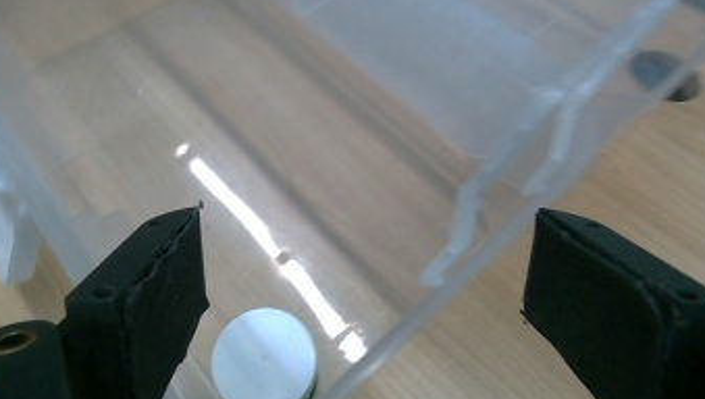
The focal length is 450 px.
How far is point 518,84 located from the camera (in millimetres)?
321

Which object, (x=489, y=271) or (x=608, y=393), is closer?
(x=608, y=393)

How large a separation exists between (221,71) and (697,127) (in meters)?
0.327

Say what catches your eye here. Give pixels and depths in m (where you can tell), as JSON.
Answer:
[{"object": "box wall", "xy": [385, 82], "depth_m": 0.320}, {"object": "white cap", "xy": [263, 362]}]

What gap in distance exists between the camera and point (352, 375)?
220 millimetres

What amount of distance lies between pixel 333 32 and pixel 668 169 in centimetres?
24.3

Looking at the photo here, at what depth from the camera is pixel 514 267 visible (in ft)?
0.839

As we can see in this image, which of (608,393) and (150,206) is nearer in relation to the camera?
(608,393)

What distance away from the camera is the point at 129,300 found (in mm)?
63

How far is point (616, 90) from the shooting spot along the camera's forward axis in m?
0.320

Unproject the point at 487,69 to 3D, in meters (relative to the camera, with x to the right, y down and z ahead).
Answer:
(0.095, -0.092, 0.326)

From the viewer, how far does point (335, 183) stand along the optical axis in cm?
27.5

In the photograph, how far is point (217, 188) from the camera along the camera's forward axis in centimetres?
26.9

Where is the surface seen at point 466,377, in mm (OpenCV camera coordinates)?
(56, 88, 224)

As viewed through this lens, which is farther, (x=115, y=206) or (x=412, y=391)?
(x=115, y=206)

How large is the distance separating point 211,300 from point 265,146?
0.339ft

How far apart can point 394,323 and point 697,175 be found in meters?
0.218

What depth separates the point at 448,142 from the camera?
0.296 metres
